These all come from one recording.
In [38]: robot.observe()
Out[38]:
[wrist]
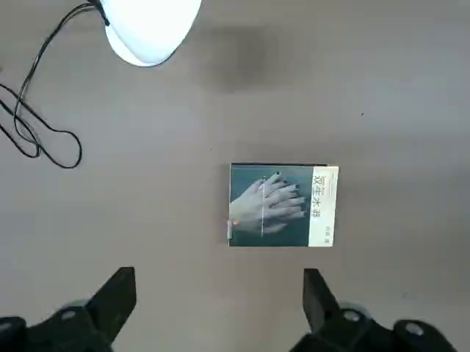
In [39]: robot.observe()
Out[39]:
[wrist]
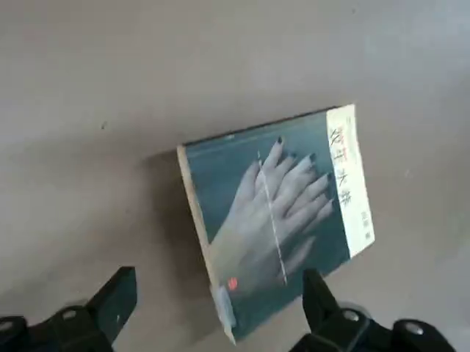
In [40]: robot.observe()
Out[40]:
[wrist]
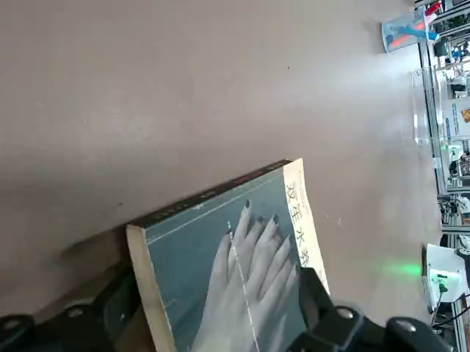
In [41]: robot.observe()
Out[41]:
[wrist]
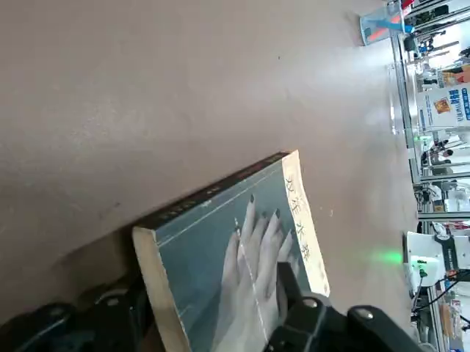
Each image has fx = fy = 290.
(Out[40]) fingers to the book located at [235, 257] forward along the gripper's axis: 0.03 m
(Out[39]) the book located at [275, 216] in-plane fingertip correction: right by 0.04 m, then up by 0.01 m
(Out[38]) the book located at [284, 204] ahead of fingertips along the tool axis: 0.40 m
